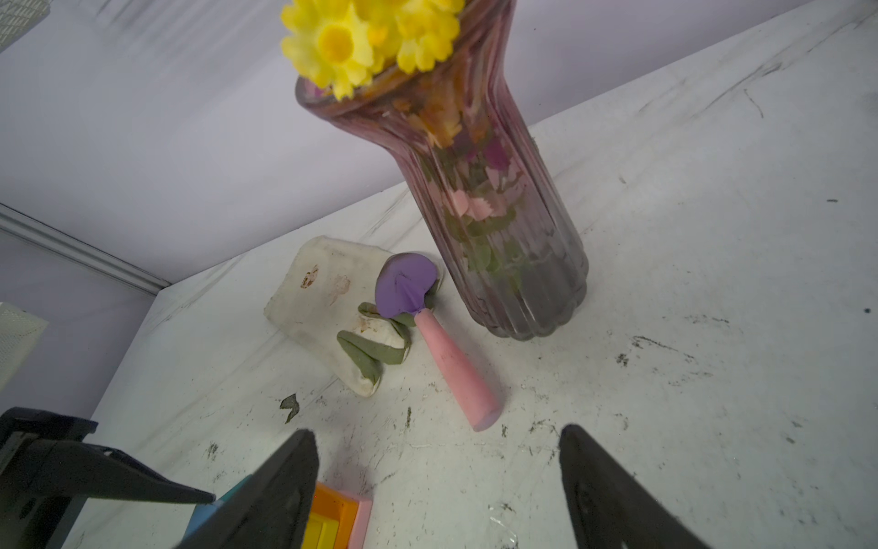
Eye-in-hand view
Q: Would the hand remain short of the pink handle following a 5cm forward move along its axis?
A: yes
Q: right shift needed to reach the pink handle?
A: yes
